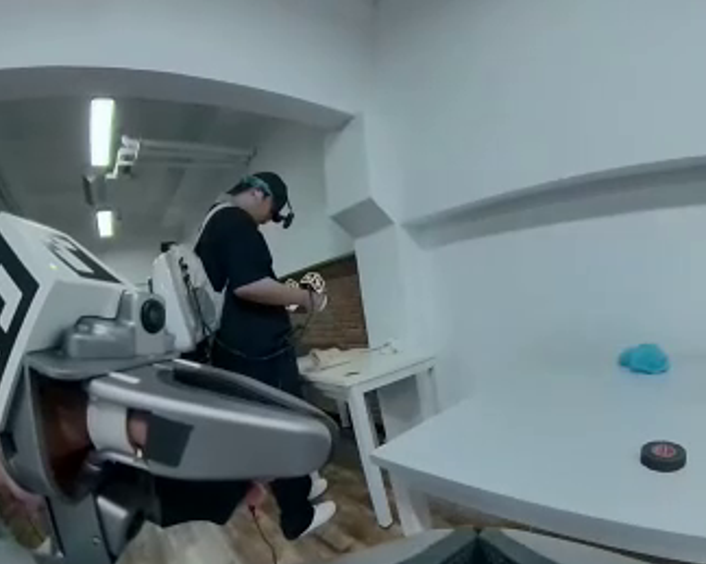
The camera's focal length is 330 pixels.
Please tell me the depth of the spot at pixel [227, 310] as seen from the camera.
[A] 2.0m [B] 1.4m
B

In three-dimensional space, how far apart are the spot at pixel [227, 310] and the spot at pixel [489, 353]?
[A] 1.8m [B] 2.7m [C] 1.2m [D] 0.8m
C

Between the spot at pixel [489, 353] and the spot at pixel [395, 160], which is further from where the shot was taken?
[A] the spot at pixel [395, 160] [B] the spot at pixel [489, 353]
A

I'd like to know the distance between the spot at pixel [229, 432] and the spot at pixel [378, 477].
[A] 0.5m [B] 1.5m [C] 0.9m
B

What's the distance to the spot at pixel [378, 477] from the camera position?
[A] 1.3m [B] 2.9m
A

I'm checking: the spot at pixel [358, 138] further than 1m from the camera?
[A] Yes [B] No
A

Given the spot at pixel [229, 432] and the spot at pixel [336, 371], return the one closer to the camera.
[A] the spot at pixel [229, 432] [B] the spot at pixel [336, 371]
A

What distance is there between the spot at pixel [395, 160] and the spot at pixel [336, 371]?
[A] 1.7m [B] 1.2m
B

